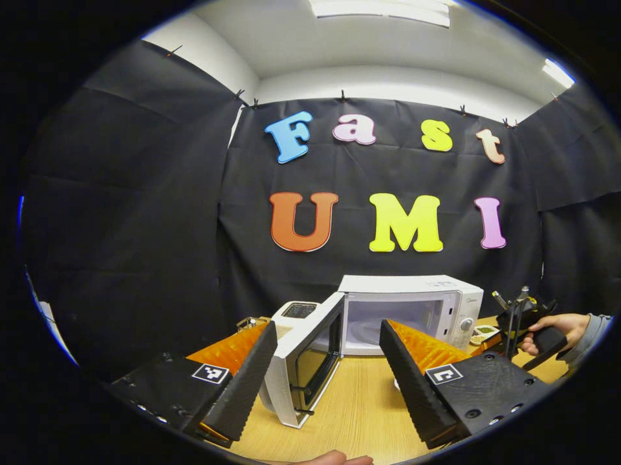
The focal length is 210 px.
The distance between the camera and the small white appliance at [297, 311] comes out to 523 millimetres.
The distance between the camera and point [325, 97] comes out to 1006 millimetres.
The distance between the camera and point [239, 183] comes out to 938 millimetres.
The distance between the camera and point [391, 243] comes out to 826 millimetres.
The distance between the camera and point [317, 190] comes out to 919 millimetres.
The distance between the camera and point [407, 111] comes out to 890 millimetres.
